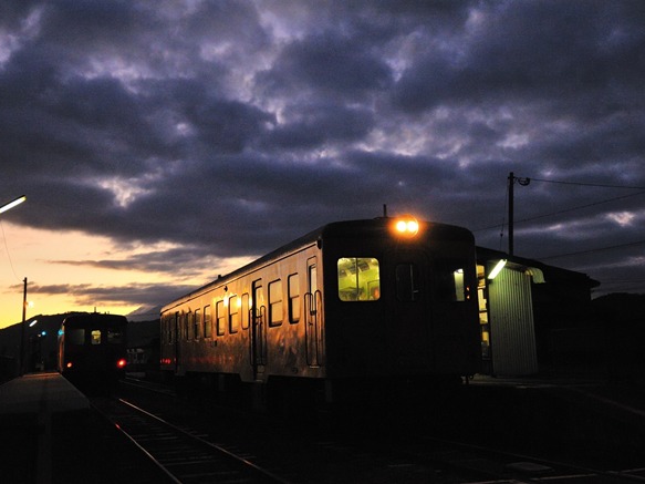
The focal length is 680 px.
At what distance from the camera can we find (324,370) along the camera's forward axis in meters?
10.2

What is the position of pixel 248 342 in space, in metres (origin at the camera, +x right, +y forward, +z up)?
(-1.53, 13.90, -2.08)

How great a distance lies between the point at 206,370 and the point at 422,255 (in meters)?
9.04

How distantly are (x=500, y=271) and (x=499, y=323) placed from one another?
4.41 ft

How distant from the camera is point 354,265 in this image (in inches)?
421

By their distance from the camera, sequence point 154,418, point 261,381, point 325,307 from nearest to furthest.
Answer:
point 325,307 < point 261,381 < point 154,418

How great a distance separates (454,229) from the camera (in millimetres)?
11340

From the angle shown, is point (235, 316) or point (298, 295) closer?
point (298, 295)

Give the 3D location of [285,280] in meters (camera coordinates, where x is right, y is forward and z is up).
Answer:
(-0.64, 11.92, -0.68)

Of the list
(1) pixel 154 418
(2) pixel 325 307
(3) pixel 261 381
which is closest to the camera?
(2) pixel 325 307

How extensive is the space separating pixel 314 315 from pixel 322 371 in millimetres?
898

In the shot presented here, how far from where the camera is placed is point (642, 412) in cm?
958

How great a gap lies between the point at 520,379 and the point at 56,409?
1039 centimetres

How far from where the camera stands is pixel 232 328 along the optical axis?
1522 cm

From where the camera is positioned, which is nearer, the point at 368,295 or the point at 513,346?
the point at 368,295

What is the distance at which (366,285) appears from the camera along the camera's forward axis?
10.7 metres

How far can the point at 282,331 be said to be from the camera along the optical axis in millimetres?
12011

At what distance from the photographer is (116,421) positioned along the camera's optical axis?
15228mm

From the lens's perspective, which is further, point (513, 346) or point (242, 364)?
point (513, 346)

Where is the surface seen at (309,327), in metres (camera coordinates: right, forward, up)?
(-0.21, 10.81, -1.36)

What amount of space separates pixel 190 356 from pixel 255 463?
1126 centimetres

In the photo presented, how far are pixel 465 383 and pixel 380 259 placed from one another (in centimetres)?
309

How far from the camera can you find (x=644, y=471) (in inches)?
313
